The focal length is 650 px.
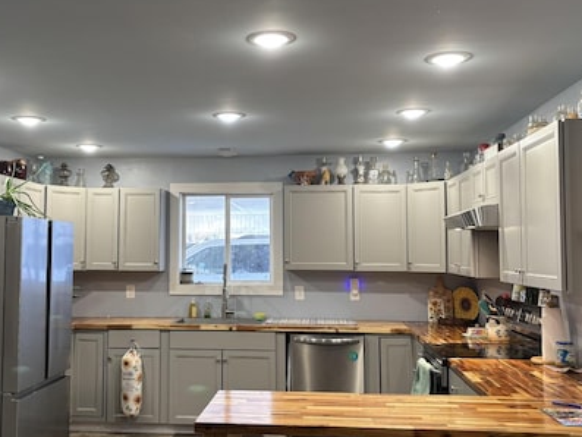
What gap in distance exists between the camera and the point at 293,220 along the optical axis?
5711 mm

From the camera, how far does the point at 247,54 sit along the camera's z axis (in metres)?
2.94

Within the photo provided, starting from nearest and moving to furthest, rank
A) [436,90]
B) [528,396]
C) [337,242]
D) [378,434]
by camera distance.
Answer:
[378,434]
[528,396]
[436,90]
[337,242]

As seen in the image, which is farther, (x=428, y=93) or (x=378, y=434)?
(x=428, y=93)

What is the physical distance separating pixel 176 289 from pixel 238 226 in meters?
0.82

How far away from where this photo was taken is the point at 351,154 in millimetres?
5992

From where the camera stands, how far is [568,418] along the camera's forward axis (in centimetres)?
248

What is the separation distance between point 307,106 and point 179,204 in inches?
93.5

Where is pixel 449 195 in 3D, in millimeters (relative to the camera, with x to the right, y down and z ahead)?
(1278, -185, 5397)

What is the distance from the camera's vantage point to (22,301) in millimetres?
3729

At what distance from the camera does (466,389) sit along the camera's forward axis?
11.0ft

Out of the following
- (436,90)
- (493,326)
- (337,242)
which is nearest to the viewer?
(436,90)

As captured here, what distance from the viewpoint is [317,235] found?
5684 millimetres

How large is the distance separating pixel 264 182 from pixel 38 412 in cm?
292

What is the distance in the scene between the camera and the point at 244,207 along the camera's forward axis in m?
6.11

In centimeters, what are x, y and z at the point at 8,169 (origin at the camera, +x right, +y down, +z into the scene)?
(-225, -39, 501)

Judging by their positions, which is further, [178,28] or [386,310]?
[386,310]

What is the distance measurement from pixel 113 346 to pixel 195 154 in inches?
73.1

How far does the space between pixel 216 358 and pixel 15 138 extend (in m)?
2.40

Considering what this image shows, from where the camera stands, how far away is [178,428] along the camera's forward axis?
5365 millimetres

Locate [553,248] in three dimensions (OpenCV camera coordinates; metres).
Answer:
(1.16, 0.13, 2.99)

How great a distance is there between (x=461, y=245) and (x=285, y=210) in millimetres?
1555

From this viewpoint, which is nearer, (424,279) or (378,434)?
(378,434)
